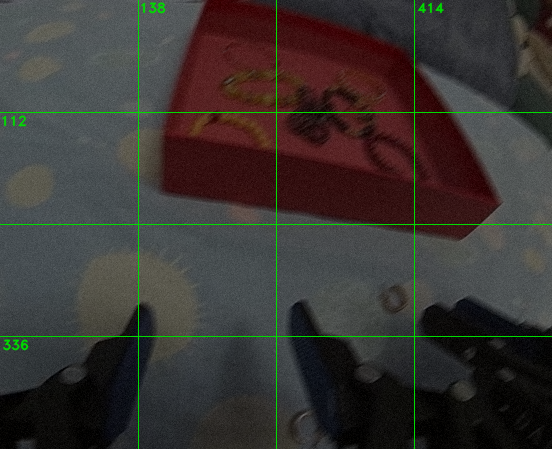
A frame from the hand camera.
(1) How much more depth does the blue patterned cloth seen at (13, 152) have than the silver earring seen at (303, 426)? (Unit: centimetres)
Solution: ~3.0 centimeters
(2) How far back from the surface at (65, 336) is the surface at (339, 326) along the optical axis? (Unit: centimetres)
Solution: ~4.9 centimeters
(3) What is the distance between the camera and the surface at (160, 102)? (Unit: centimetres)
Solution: ~23.7 centimeters
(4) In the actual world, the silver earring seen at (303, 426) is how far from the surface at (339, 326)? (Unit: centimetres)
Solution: ~5.8 centimeters
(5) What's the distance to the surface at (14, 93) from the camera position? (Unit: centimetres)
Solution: ~20.0 centimeters
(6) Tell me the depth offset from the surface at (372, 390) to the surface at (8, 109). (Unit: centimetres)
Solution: ~11.6 centimeters
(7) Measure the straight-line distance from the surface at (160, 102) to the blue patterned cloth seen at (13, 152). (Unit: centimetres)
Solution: ~11.9 centimeters
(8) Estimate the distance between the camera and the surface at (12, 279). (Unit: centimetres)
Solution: ~13.1 centimeters
